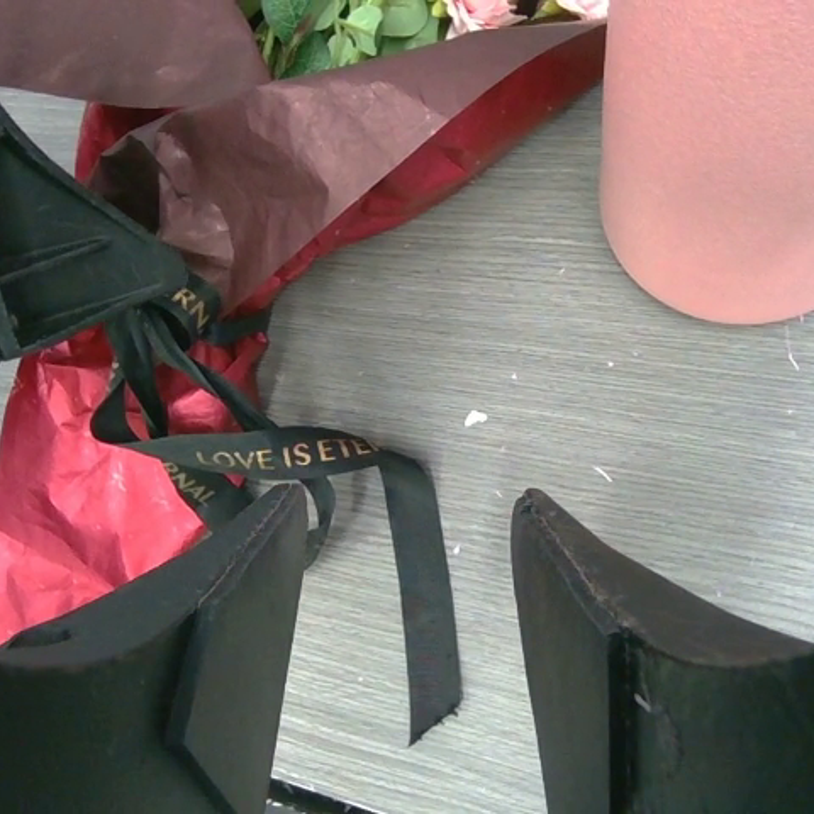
From the camera's view, is it false that the salmon-pink vase near [799, 111] is to the left of the gripper?
=> yes
If the salmon-pink vase near [799, 111] were dragged vertically to the bottom of the photo, would the bottom-right quarter contain it?
=> yes
Does the black ribbon near [265, 453] fall short of being as close to the camera as the salmon-pink vase near [799, 111]?
=> yes
A shout from the camera bounces off each object. Which of the salmon-pink vase near [799, 111] or the black ribbon near [265, 453] sends its echo back slower?
=> the black ribbon
From the camera's view, to sweep the black ribbon near [265, 453] away from the gripper, do you sweep to the left?
=> yes
